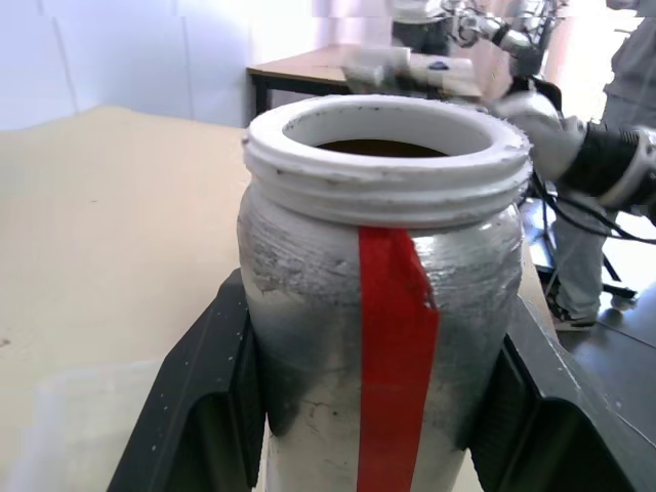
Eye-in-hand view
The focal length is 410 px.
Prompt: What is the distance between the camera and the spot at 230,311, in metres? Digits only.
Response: 0.071

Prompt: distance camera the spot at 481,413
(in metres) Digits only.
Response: 0.069

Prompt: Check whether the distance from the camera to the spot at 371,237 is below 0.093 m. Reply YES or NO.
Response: YES.

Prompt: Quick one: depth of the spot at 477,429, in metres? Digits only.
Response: 0.072

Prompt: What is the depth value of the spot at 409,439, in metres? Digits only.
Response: 0.065

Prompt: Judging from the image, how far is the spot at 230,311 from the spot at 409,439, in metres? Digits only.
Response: 0.037

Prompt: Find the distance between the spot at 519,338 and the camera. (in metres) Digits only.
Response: 0.065

